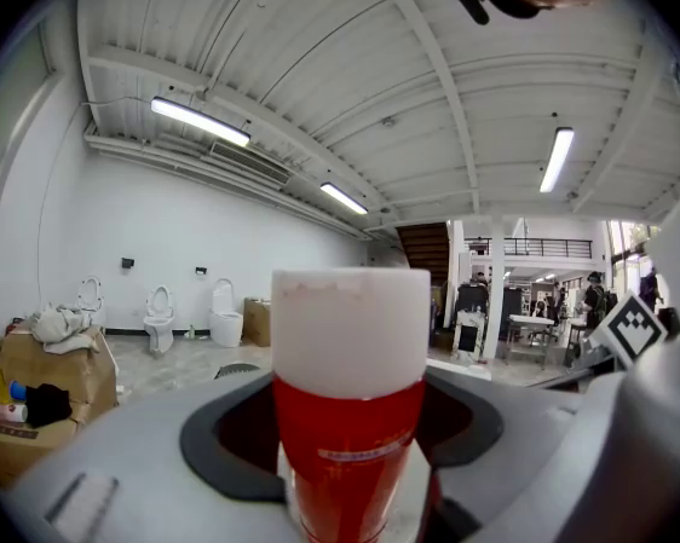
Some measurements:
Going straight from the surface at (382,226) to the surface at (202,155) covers 3.87 metres.
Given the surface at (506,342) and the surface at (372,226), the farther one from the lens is the surface at (372,226).
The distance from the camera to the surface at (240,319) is 2.38 metres.
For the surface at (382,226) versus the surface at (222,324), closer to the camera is the surface at (222,324).
